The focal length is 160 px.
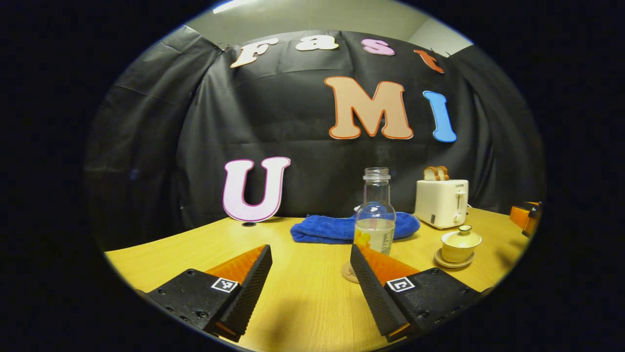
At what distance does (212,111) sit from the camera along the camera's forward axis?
0.59 metres

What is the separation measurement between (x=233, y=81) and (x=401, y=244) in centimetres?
99.7

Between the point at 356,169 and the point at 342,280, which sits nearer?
the point at 342,280

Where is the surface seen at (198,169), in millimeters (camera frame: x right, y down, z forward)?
(-535, -54, 606)

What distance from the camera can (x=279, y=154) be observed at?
587 millimetres

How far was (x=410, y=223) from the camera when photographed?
320 millimetres

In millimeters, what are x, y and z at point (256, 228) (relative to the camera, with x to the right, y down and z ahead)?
(-177, 176, 460)

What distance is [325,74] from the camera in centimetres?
52.5

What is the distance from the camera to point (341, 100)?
0.53 metres

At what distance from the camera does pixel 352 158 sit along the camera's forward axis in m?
0.55

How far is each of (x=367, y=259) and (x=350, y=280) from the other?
4.82 inches

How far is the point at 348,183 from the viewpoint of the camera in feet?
1.85

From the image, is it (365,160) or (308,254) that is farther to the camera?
(365,160)

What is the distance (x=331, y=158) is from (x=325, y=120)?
17.0cm

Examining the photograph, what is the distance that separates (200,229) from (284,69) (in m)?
0.81

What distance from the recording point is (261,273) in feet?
0.33

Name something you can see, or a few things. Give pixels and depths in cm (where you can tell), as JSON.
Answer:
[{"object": "blue towel", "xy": [336, 229], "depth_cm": 37.3}, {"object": "pale yellow teacup", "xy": [460, 243]}, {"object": "clear glass water bottle", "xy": [375, 215]}, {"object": "round cork coaster", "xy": [348, 274], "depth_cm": 19.5}]
